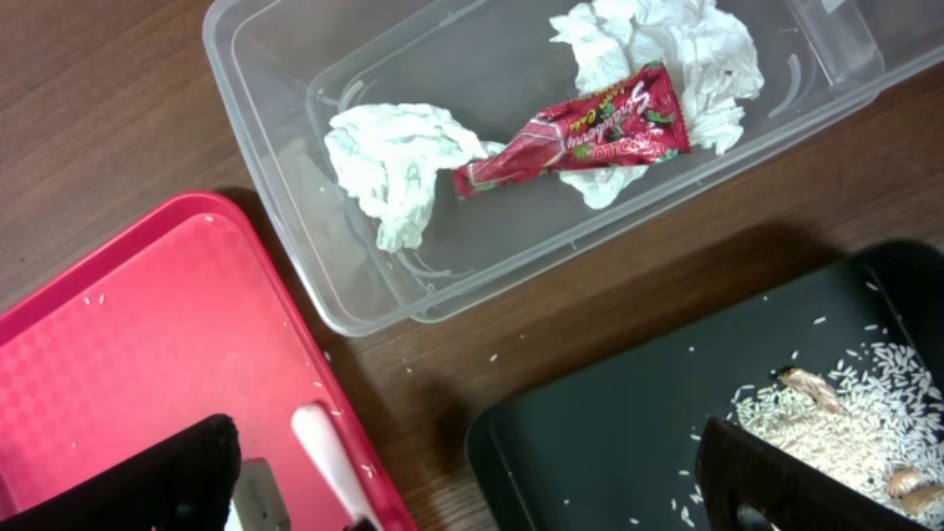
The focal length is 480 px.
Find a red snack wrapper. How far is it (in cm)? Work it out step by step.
Pixel: (611, 127)
Edges: (455, 179), (679, 105)
Size in the image = sqrt((679 - 455)^2 + (179 - 105)^2) = 236 px
Actual size: about 13.3 cm
Depth = focal length * actual size / size in the image = 480 * 13.3 / 236 = 27.1 cm
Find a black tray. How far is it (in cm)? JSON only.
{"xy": [581, 449], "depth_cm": 29.9}
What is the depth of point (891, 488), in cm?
26.9
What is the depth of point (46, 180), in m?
0.37
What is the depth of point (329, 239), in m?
0.27
